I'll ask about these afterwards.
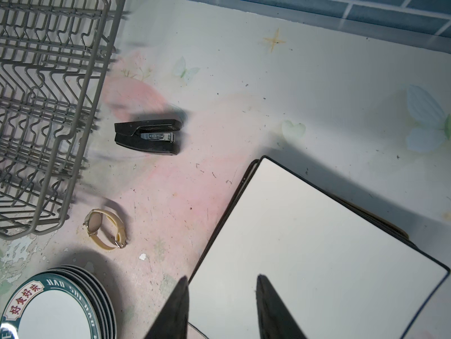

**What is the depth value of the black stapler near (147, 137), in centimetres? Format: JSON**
{"answer_cm": 29.0}

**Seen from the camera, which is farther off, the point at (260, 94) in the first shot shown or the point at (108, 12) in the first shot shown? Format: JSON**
{"answer": "point at (108, 12) in the first shot shown"}

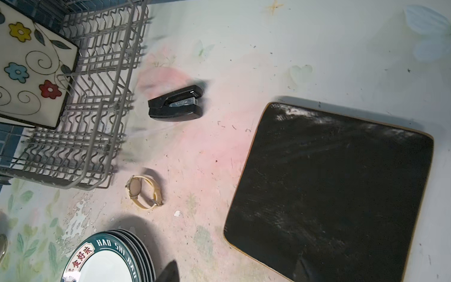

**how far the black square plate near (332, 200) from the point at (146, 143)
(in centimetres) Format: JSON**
{"answer_cm": 33.2}

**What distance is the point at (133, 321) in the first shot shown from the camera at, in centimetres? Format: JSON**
{"answer_cm": 28.2}

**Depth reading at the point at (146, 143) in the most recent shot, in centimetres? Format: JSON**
{"answer_cm": 39.9}

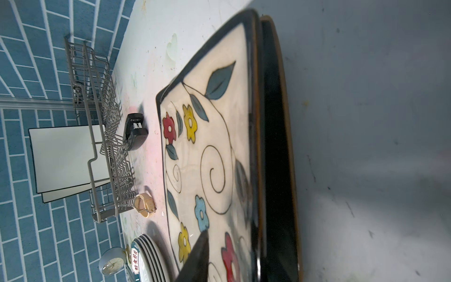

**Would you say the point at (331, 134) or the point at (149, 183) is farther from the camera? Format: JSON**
{"answer": "point at (149, 183)"}

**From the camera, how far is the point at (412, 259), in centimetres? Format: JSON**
{"answer_cm": 8.3}

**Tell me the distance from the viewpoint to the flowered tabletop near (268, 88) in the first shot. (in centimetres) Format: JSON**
{"answer_cm": 29.6}

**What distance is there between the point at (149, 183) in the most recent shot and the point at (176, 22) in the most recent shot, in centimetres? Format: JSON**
{"answer_cm": 30.3}

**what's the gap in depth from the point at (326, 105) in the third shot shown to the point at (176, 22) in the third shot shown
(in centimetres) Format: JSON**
{"answer_cm": 11.6}

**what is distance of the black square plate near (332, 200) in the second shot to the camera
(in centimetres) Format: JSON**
{"answer_cm": 24.1}

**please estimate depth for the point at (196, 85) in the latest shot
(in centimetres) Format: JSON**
{"answer_cm": 12.0}

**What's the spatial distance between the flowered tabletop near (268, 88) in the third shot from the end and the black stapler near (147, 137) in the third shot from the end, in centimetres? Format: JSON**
{"answer_cm": 19.7}

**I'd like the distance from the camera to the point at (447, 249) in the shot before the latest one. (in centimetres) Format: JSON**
{"answer_cm": 20.2}

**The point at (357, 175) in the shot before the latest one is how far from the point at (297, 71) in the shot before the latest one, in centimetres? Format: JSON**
{"answer_cm": 16.8}

